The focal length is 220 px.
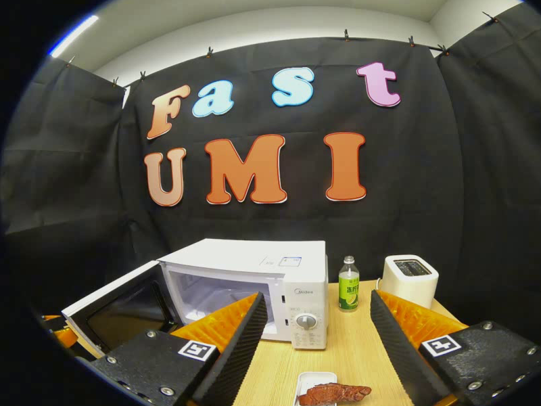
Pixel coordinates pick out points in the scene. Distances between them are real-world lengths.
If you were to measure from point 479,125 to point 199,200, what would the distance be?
1.332 m

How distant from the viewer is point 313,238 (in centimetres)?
84.5

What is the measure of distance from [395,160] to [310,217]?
17.26 inches

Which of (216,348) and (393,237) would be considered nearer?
(216,348)

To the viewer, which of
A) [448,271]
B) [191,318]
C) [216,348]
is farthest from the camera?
[448,271]

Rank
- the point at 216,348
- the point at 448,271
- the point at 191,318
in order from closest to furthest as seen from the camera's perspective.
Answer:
the point at 216,348 < the point at 191,318 < the point at 448,271

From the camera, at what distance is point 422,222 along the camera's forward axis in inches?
28.53

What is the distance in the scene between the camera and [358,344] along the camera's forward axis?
386 millimetres

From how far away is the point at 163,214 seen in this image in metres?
1.041

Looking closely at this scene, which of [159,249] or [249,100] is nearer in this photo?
[249,100]

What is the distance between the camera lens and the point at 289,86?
0.818 meters

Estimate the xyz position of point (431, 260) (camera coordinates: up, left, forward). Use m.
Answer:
(-0.298, -0.680, 0.717)

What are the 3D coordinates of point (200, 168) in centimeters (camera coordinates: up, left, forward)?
(17.4, 32.3, 93.8)

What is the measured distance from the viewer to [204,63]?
94.7 centimetres

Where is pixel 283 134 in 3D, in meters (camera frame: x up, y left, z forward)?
(0.313, -0.043, 0.832)

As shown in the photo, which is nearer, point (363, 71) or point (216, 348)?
point (216, 348)

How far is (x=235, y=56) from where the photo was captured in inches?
35.11

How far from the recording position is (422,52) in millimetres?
659

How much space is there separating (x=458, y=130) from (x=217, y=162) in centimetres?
114.4

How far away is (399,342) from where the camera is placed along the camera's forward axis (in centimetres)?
7.1

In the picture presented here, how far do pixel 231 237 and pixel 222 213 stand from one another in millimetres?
125

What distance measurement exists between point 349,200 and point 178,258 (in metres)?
0.647

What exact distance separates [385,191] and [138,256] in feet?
4.696
